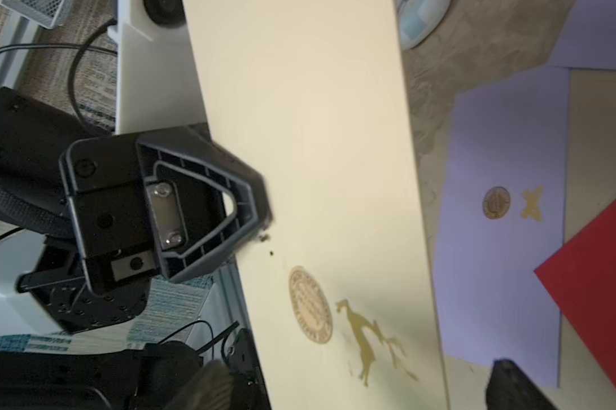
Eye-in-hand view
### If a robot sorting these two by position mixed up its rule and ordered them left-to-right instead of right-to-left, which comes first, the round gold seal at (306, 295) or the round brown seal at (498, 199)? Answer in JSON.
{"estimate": "the round gold seal"}

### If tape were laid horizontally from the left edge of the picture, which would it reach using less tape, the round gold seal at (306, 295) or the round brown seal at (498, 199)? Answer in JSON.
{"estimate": "the round gold seal"}

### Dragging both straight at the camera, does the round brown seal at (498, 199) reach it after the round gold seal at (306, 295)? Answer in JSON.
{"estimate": "yes"}

